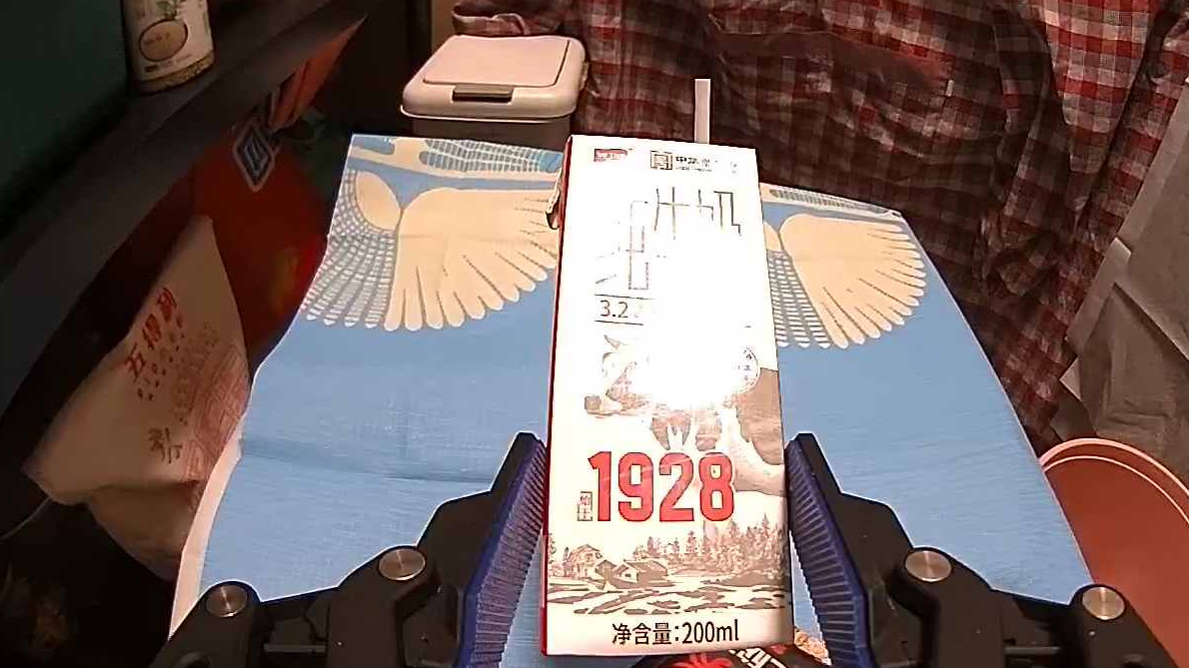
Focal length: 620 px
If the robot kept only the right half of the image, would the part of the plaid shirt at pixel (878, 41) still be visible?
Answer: yes
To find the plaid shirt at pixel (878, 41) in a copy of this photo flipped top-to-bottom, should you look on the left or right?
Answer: right
